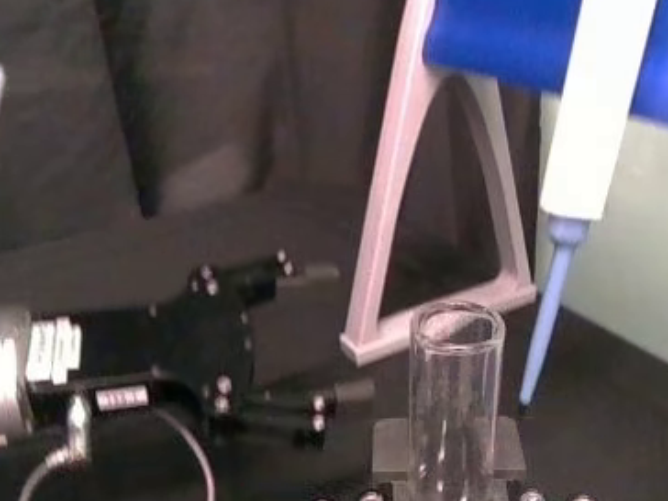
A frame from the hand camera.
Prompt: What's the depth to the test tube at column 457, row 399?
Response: Around 140 millimetres.

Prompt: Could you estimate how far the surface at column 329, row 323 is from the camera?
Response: Around 564 millimetres.

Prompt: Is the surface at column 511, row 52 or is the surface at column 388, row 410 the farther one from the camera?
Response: The surface at column 388, row 410.

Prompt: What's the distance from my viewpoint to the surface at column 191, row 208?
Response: Around 783 millimetres.

